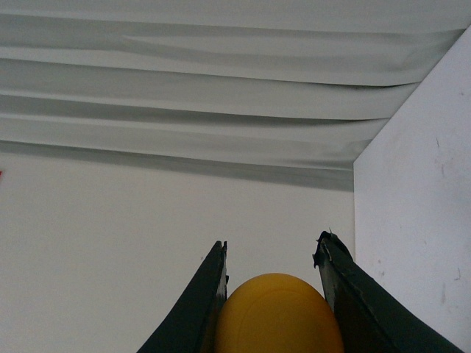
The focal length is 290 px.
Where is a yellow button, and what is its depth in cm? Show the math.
Position in the image: (275, 314)
Edges: (220, 313), (333, 313)
Apparent size = 333 - 220 = 113 px
Physical size ≈ 3.2 cm
Distance = focal length * physical size / apparent size = 290 * 3.2 / 113 = 8.2 cm
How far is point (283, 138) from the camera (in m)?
0.724
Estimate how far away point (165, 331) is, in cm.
6.2
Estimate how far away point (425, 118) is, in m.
0.518
